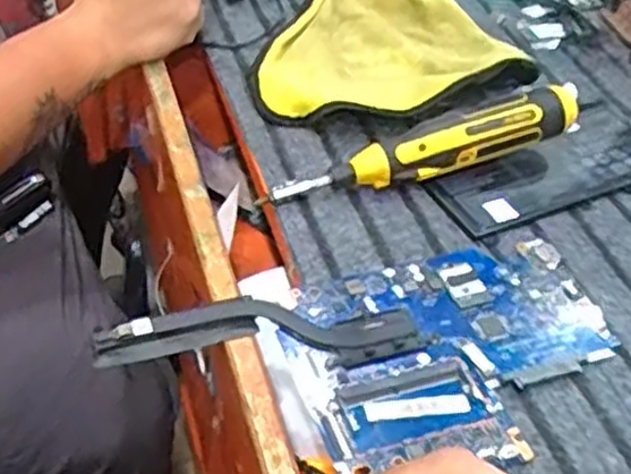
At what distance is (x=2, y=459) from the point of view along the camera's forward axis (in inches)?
24.03

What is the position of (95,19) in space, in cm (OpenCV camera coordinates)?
(-16.9, -16.7, 61.5)

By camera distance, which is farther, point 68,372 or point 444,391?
point 68,372

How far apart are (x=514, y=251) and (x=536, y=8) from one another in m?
0.338

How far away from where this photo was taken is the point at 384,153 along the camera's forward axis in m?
0.538

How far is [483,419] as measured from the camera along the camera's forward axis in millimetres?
424

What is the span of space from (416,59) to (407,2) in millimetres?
107

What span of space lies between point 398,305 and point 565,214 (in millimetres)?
151

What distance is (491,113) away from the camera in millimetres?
547

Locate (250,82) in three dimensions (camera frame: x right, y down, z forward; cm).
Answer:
(-5.0, -12.0, 62.4)

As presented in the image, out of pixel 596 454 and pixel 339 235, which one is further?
pixel 339 235

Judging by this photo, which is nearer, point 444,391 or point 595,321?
point 444,391

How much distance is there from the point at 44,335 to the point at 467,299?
13.58 inches

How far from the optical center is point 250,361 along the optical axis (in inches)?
17.32

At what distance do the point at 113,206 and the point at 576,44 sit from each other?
29.33 inches

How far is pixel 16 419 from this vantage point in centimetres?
60.9

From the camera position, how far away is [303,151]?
57.5cm

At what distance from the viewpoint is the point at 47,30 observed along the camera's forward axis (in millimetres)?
615

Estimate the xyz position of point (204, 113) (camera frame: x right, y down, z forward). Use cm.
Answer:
(-11.6, -12.9, 84.2)

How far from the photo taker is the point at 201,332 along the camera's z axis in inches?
17.67

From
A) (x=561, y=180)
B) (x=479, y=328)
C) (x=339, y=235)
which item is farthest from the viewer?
(x=561, y=180)

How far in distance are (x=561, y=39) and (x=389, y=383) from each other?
16.80 inches

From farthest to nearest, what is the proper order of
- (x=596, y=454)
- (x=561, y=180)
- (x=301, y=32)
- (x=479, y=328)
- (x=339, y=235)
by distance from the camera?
1. (x=301, y=32)
2. (x=561, y=180)
3. (x=339, y=235)
4. (x=479, y=328)
5. (x=596, y=454)
